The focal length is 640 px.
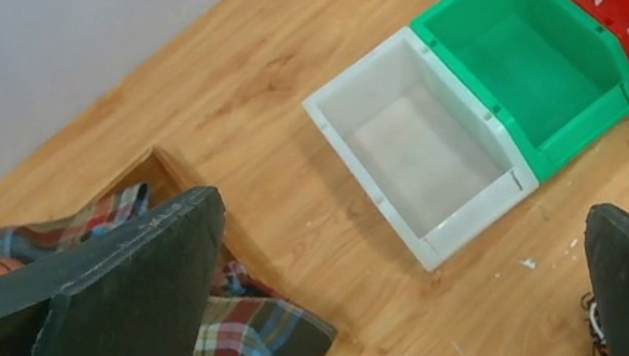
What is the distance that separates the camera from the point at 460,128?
23.28 inches

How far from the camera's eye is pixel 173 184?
0.631 meters

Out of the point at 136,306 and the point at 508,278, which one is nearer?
the point at 136,306

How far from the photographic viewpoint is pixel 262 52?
2.352 feet

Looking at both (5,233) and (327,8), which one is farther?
(327,8)

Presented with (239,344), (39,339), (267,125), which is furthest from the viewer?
(267,125)

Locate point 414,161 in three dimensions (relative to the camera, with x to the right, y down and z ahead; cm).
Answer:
(9.6, -1.6, 59.9)

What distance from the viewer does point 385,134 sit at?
2.037 feet

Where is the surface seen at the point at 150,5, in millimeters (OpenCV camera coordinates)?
(-180, -194, 727)

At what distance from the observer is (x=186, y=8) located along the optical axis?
75.5cm

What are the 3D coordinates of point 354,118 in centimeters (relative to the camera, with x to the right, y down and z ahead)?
(4.0, -5.9, 62.2)

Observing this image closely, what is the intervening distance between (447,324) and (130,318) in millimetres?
460

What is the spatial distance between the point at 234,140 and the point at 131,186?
11.4 centimetres

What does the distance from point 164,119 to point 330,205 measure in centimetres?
23.0

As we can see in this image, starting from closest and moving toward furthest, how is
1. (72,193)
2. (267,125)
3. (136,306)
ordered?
(136,306) → (267,125) → (72,193)

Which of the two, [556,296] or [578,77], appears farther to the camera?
[578,77]

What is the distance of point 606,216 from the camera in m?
0.127

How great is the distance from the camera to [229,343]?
46.4 cm

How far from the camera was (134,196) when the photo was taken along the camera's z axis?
2.011ft

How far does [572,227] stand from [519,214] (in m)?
0.047

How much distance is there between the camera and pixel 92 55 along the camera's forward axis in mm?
731

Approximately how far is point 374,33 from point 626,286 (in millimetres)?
588

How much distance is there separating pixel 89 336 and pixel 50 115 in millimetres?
715
